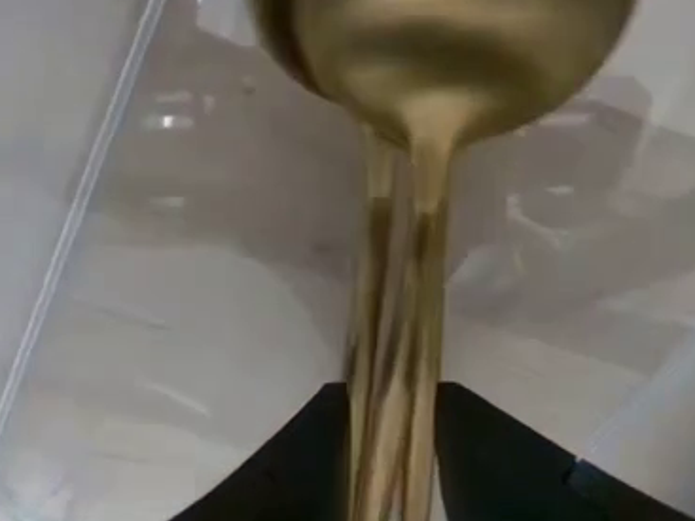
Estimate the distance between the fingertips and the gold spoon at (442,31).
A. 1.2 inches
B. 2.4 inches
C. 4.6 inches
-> B
